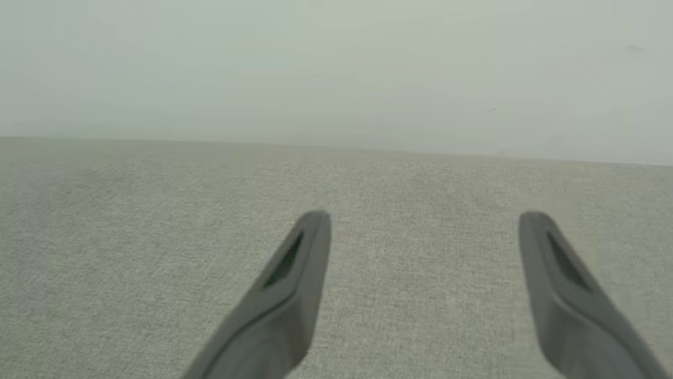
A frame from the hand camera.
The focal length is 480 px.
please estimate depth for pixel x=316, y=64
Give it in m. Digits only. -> 0.656
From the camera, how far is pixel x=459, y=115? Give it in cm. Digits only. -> 63.7
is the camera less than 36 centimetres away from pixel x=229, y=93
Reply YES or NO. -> NO.
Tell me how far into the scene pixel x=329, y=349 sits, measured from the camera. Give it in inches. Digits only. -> 11.1
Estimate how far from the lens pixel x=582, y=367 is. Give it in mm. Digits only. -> 69
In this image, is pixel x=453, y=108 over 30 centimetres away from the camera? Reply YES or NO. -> YES.
